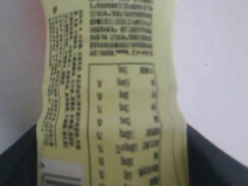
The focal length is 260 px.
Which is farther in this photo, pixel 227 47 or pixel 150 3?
pixel 227 47

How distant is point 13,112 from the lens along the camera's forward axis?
132mm

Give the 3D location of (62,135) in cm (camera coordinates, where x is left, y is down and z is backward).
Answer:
(2.0, 1.4, -8.5)

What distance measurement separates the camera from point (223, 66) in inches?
7.19

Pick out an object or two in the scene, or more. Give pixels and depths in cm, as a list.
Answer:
- printed label (113,86): 8.2 cm

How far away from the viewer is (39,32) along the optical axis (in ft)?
0.45

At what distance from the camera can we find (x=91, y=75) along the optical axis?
0.08 metres

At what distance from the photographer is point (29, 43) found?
134 millimetres

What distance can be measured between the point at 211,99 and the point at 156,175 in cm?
10.6

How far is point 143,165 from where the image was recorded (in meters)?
0.08

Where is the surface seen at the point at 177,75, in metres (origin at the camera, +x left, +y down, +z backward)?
(-0.034, -0.011, -0.169)

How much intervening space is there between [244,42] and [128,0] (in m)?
0.13

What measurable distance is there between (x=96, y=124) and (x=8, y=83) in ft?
0.24

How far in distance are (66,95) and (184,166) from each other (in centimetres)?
4.7

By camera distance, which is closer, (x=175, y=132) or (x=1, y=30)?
(x=175, y=132)

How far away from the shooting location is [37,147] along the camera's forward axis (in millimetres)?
93

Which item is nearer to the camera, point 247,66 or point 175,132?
point 175,132

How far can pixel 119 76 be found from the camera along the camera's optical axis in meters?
0.08
